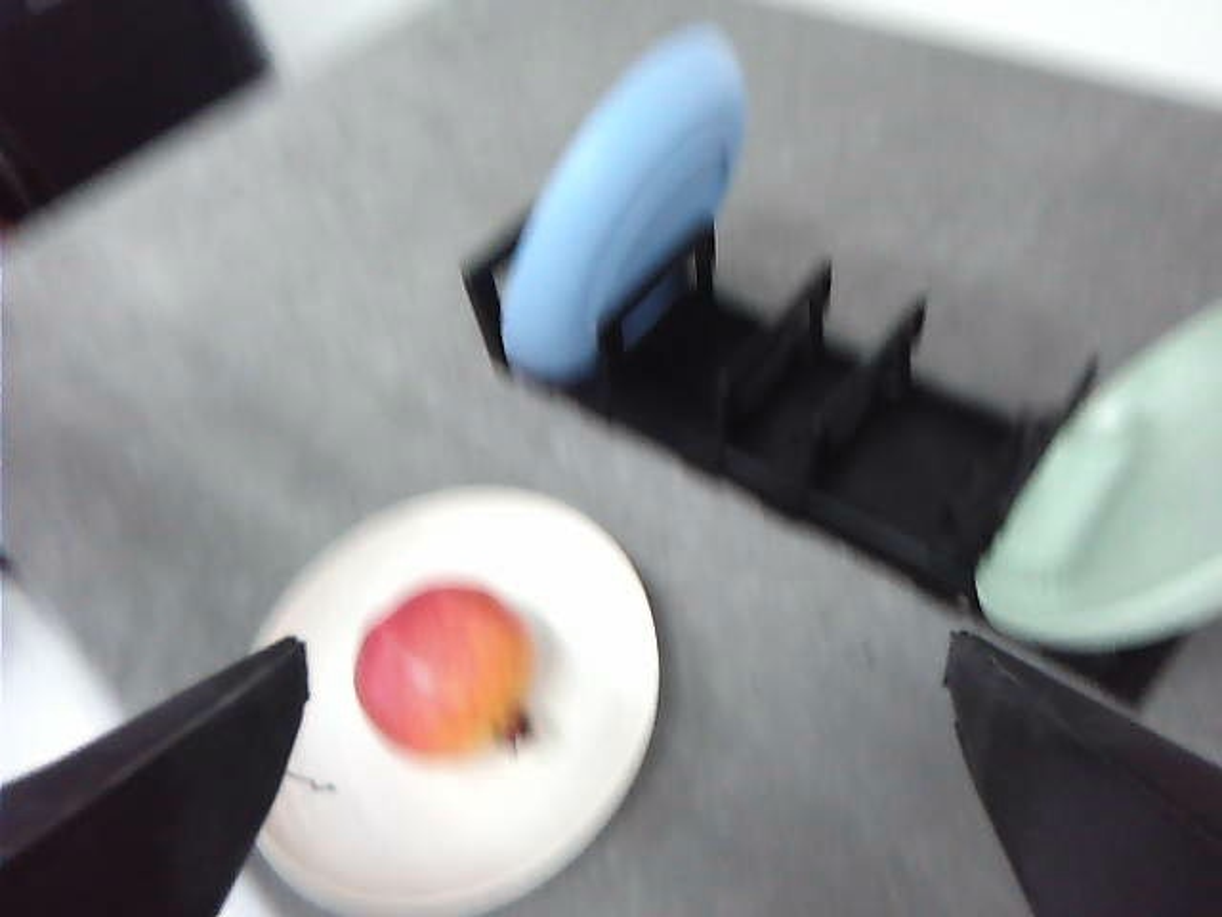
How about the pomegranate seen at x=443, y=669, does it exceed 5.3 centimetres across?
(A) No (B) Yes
(B)
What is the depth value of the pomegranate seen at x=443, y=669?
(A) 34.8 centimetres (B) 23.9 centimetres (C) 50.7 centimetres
(A)
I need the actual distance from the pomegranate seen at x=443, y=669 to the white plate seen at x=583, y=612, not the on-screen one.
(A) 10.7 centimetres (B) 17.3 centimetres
(A)
